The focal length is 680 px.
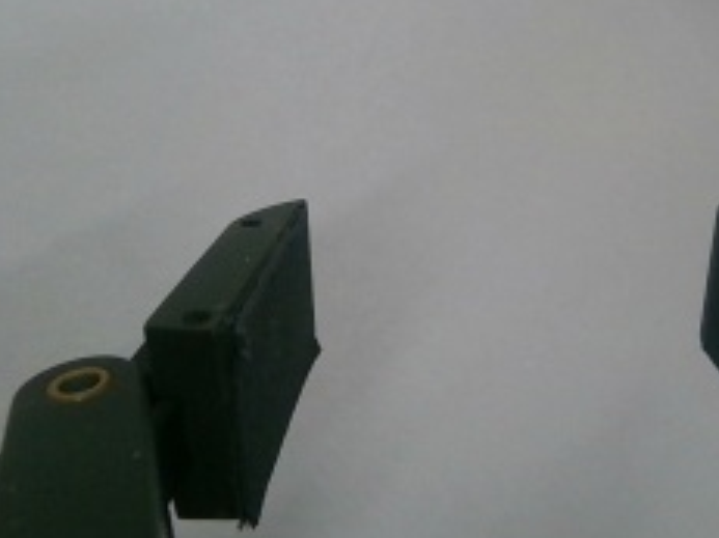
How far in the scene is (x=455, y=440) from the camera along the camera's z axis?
0.526 ft

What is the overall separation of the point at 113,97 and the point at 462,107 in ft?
0.32

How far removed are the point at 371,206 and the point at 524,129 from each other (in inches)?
2.52

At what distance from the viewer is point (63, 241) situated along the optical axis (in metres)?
0.15

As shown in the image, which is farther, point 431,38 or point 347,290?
point 431,38

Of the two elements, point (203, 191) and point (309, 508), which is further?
point (203, 191)

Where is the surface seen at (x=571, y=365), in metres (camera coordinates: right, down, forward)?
(0.057, 0.026, 0.178)

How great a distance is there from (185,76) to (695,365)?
6.51 inches

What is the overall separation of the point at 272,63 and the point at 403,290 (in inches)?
2.95

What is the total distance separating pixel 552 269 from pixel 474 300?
29 mm

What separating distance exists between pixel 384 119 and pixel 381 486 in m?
0.10

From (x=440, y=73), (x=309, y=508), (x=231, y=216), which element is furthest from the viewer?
(x=440, y=73)

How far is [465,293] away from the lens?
178 mm

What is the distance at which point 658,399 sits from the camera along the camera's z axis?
7.16 inches

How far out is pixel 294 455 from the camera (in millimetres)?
149

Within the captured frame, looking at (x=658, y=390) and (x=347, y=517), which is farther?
(x=658, y=390)

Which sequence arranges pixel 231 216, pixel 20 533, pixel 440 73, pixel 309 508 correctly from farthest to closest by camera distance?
1. pixel 440 73
2. pixel 231 216
3. pixel 309 508
4. pixel 20 533

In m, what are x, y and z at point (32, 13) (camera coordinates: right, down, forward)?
(-0.080, -0.064, 0.176)

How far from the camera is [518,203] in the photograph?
0.20 m

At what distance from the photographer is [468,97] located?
0.686 ft

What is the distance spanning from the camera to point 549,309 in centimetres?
18.4

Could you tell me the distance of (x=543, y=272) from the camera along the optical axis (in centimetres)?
18.9

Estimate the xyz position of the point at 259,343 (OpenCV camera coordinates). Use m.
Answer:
(-0.011, 0.008, 0.079)
